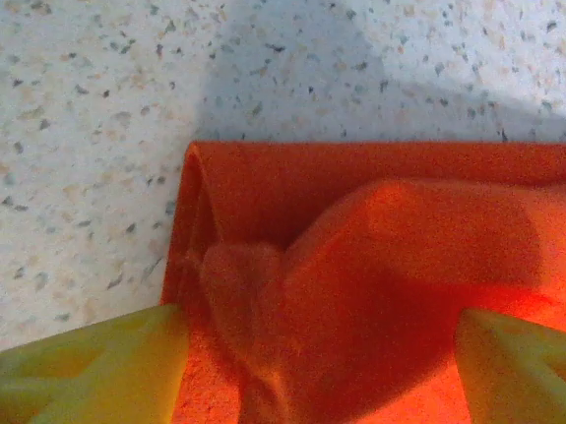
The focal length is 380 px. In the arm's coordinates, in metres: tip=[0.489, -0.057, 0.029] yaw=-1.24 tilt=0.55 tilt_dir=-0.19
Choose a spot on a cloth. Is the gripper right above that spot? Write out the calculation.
Cloth: at (327, 267)
Spot straight below the gripper: (320, 328)
Gap right in the picture ≈ 0.000 m
Gap up in the picture ≈ 0.017 m
Picture right, in the arm's axes = (cos(yaw), sin(yaw)) = (cos(-1.24), sin(-1.24)) = (0.325, -0.946)
Picture up, in the arm's axes = (-sin(yaw), cos(yaw)) = (0.946, 0.325)
Move = gap right * picture right + gap up * picture up = 0.000 * (0.325, -0.946) + 0.017 * (0.946, 0.325) = (0.016, 0.006) m
New position = tip + move = (0.489, -0.057) + (0.016, 0.006) = (0.505, -0.051) m
Length of the move = sqrt(0.016^2 + 0.006^2) = 0.017 m
Lined up (within 0.02 m)? 0.017 < 0.02, so yes
